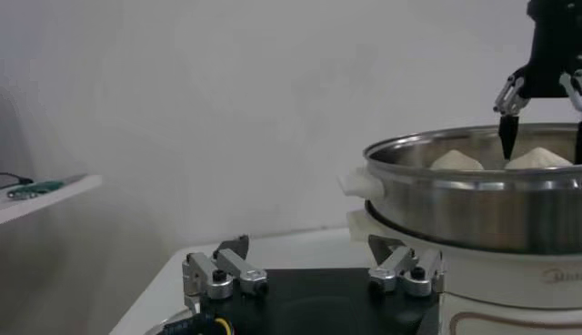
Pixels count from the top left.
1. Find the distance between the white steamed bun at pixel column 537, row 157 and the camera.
14.5 inches.
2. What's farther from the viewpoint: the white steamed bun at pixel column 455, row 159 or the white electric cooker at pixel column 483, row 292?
The white steamed bun.
